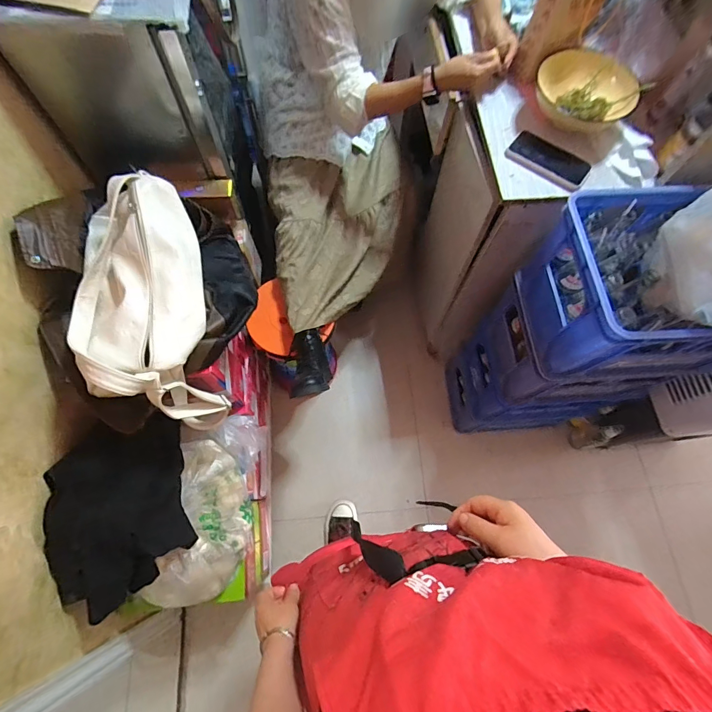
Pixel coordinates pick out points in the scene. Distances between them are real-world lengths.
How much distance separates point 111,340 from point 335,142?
2.601ft

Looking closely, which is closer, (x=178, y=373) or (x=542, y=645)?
(x=542, y=645)

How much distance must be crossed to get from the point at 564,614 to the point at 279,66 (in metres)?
1.230

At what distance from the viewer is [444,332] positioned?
124.2 cm

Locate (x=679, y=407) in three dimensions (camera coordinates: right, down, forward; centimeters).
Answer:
(83.7, 13.4, 99.7)

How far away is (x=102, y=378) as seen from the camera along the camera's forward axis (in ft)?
1.779

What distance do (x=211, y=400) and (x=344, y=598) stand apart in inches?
17.72

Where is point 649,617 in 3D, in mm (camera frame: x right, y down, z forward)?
(189, 168, 248)

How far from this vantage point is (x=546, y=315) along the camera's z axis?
75.0 cm

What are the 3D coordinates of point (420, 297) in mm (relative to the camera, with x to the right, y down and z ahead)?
(238, -217, 1421)

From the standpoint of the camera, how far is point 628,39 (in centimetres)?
76.0

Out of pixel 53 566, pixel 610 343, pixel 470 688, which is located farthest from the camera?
pixel 53 566

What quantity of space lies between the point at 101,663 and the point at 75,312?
0.717m

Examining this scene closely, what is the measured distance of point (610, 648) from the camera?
0.235m

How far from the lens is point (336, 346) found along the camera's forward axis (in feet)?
4.728

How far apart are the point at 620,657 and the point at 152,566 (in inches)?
31.12

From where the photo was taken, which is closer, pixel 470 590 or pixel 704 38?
pixel 470 590

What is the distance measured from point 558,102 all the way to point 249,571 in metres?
1.231

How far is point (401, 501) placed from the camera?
1.290m

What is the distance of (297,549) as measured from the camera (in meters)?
1.262

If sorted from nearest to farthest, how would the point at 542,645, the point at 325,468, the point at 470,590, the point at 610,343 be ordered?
1. the point at 542,645
2. the point at 470,590
3. the point at 610,343
4. the point at 325,468

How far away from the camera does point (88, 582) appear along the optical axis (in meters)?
0.679

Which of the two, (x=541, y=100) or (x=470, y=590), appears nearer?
(x=470, y=590)
